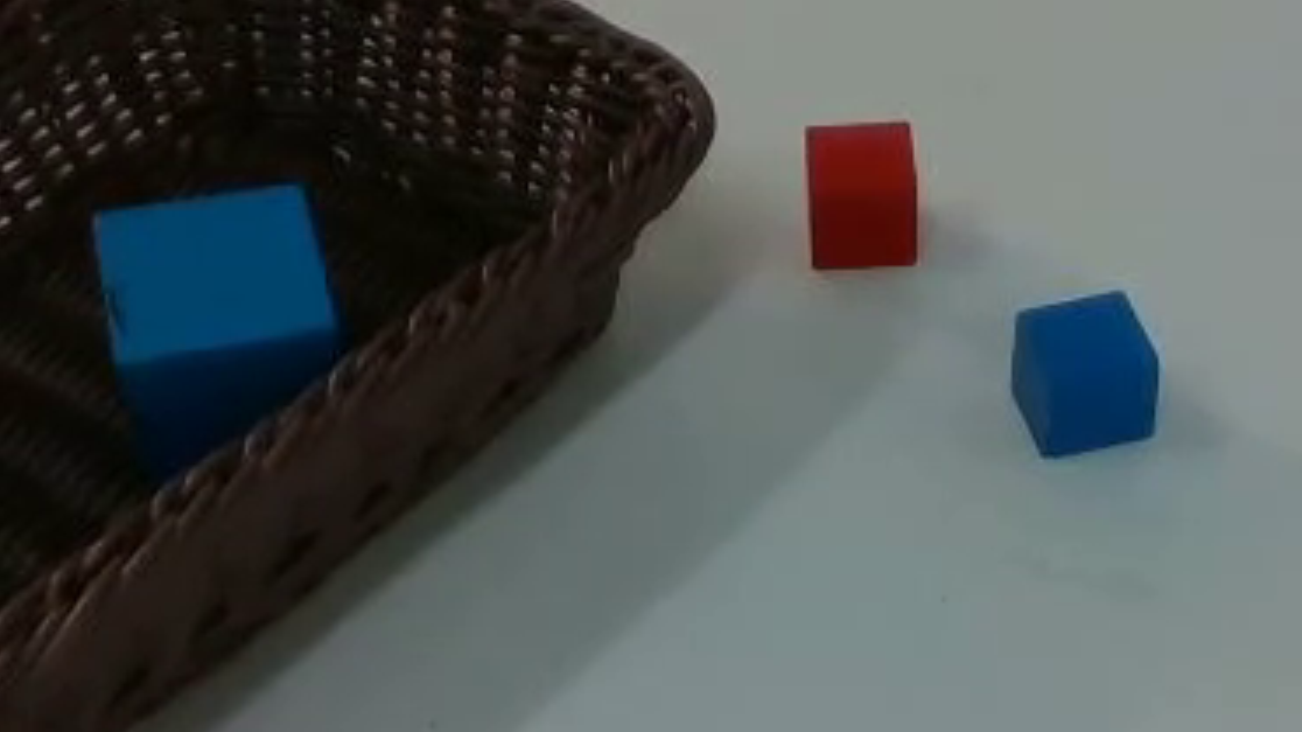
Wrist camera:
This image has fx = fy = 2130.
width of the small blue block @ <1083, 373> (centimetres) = 3.8
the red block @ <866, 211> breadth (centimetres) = 2.9
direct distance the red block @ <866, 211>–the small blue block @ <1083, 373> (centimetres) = 8.9
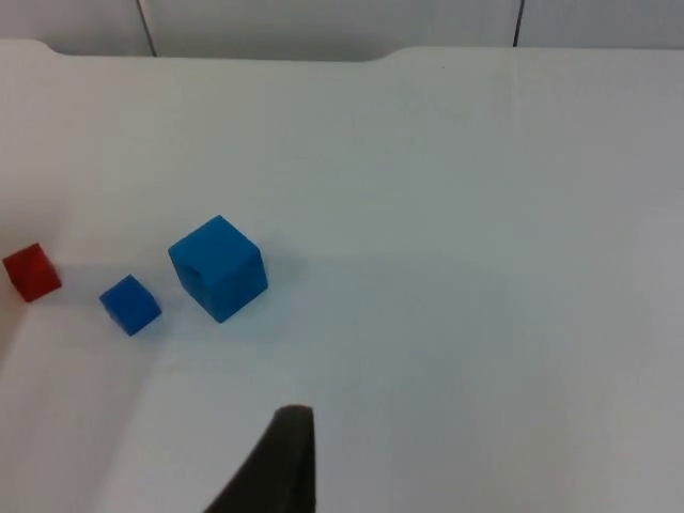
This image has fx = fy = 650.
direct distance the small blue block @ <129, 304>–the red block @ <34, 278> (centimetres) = 8.6
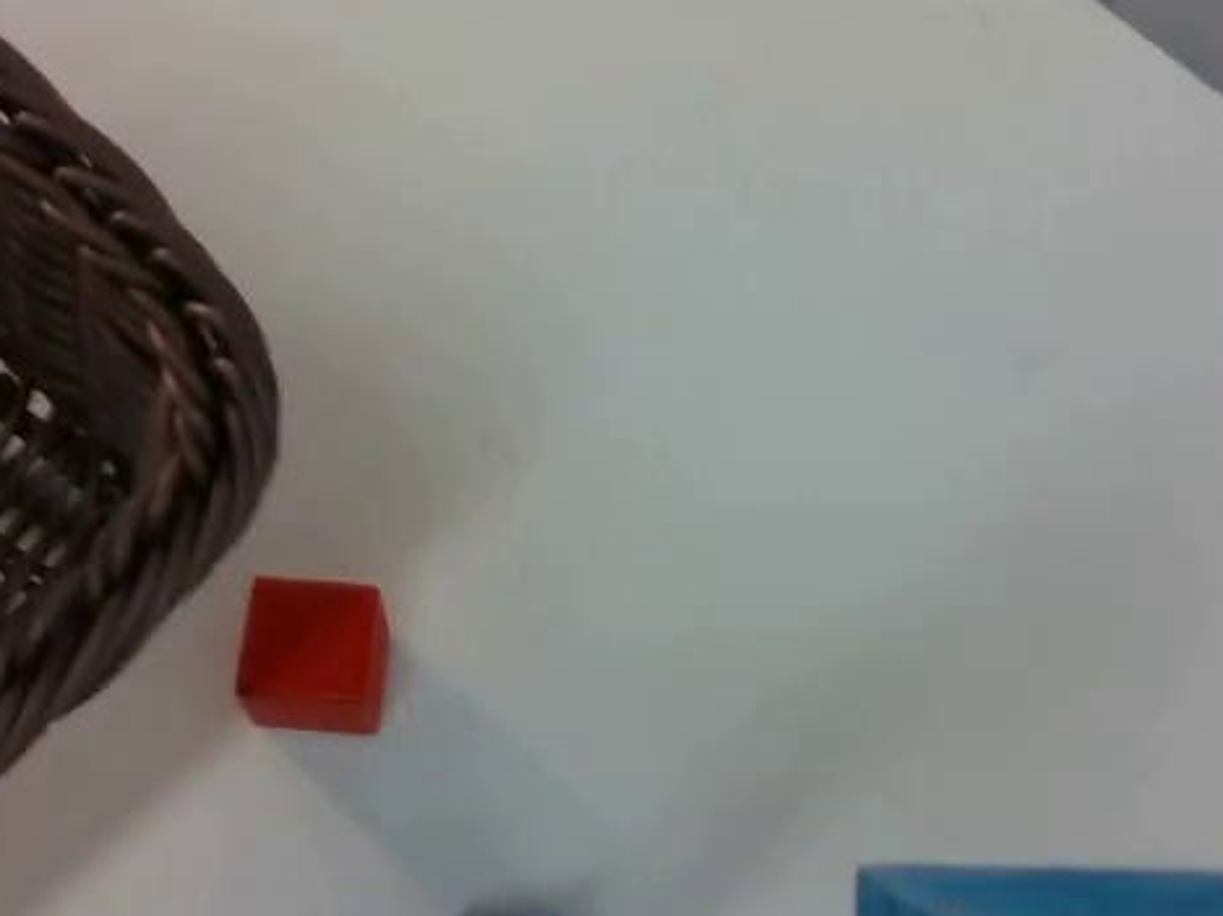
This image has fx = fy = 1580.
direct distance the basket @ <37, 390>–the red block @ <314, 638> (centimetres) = 10.2
